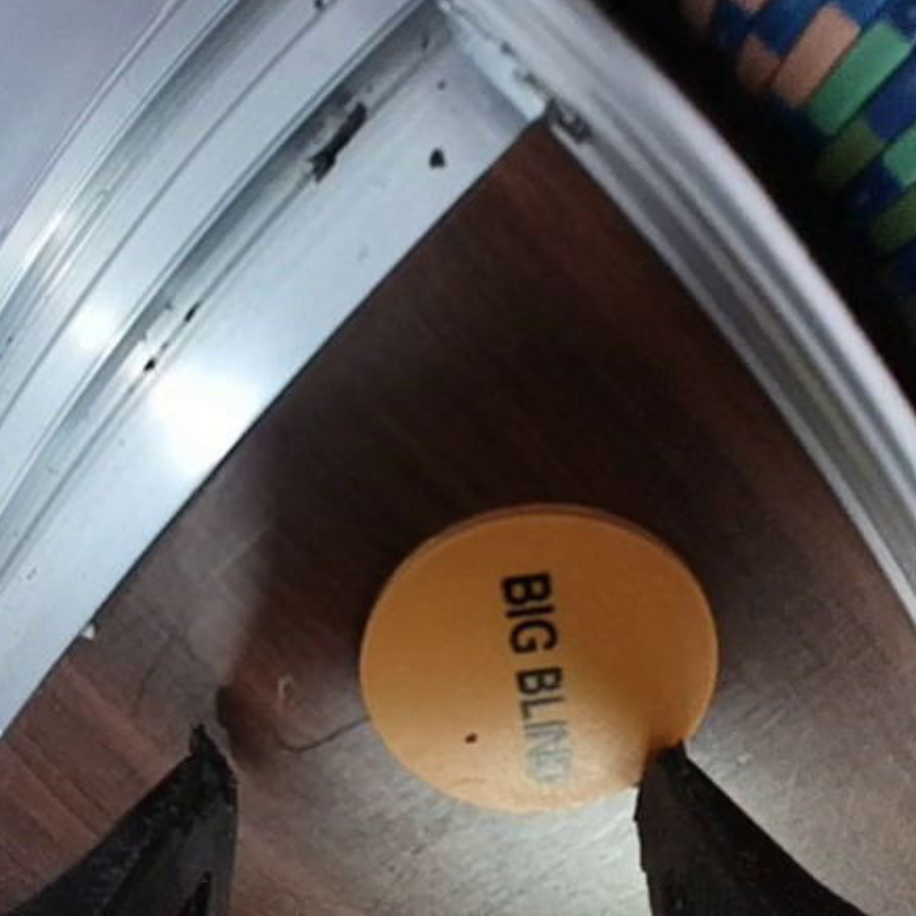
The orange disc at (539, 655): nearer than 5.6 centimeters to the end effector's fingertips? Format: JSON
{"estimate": true}

